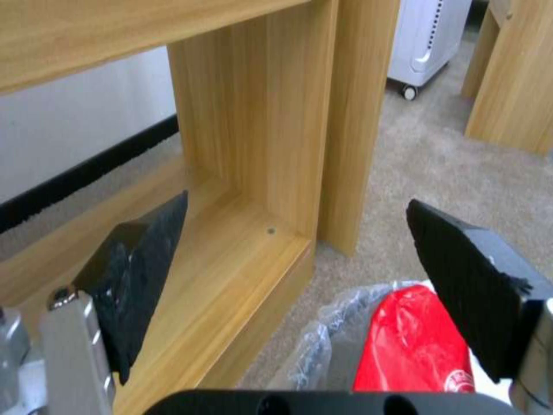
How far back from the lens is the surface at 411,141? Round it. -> I'd estimate 1.01 m.
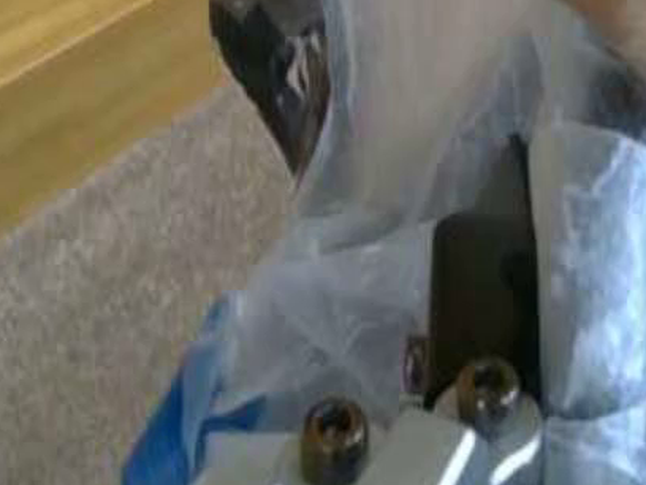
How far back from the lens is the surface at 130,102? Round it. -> I'd estimate 0.48 m.
